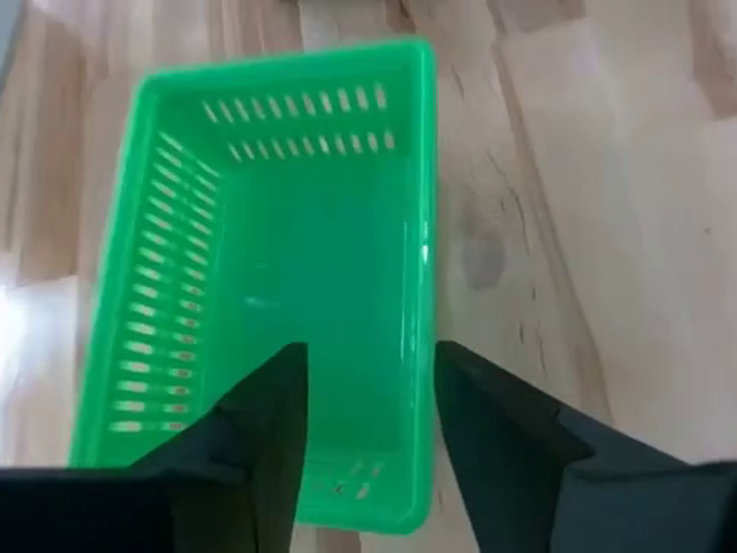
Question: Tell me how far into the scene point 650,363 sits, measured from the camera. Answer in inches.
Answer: 7.5 in

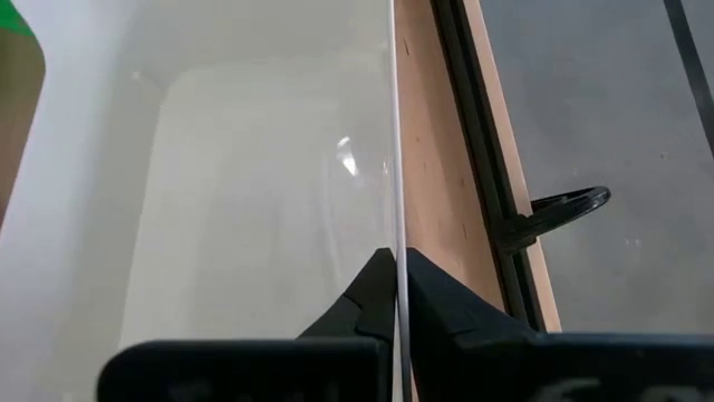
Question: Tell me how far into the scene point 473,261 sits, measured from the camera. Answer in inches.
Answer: 11.7 in

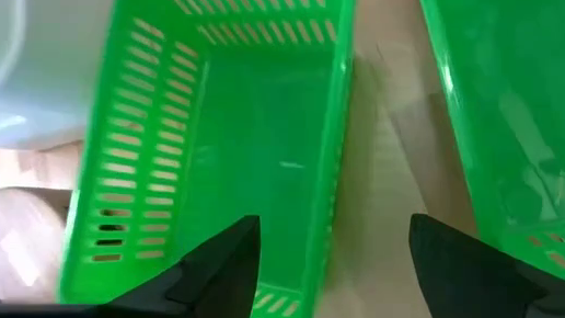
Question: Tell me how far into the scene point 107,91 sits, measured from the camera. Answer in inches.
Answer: 6.6 in

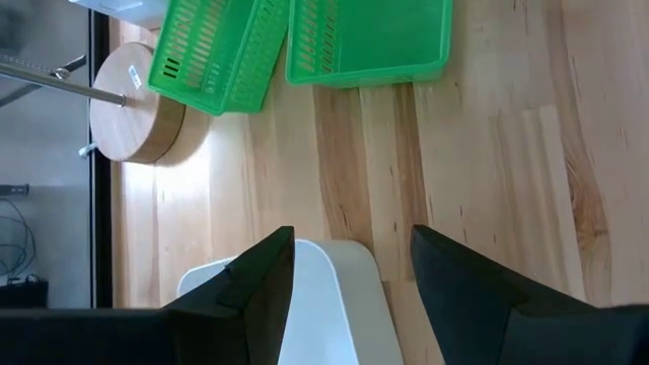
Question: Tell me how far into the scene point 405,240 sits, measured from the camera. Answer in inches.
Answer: 10.0 in

